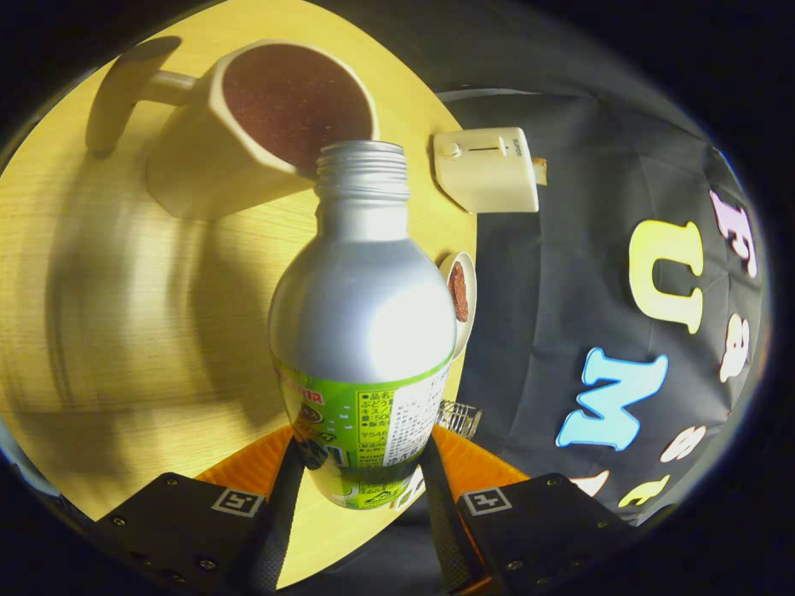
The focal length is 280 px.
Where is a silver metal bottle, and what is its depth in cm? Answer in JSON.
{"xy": [363, 315], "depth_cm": 7.0}
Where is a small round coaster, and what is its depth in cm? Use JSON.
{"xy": [460, 294], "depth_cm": 48.1}
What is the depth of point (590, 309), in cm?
53.4
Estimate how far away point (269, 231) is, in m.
0.20
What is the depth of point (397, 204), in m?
0.07
